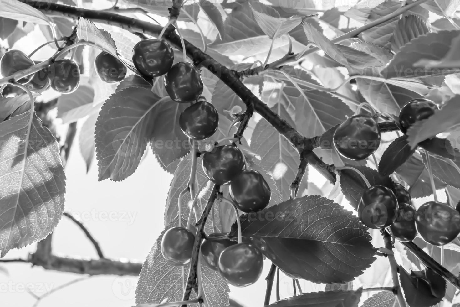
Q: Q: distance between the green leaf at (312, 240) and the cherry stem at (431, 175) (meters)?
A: Looks like 0.062 meters.
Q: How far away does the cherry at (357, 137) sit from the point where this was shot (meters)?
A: 0.240 meters from the camera.
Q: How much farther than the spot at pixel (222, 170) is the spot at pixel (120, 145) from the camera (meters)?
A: The spot at pixel (120, 145) is farther by 0.047 meters.
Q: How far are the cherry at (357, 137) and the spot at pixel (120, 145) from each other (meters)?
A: They're about 0.125 meters apart.
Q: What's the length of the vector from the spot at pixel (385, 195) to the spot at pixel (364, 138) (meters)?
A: About 0.025 meters apart.
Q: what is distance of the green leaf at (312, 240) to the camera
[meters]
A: Its depth is about 0.242 meters.
